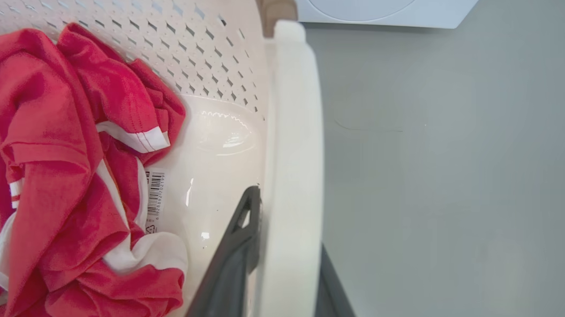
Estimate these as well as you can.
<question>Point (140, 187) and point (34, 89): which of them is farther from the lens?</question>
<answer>point (140, 187)</answer>
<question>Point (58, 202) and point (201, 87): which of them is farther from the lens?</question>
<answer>point (201, 87)</answer>
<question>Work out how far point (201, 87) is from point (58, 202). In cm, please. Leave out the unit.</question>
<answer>10.3</answer>
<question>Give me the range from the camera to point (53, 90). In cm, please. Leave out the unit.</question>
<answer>13.4</answer>
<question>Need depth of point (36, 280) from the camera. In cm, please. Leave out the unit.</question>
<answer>13.1</answer>
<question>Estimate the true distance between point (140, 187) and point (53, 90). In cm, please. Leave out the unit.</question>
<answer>7.2</answer>
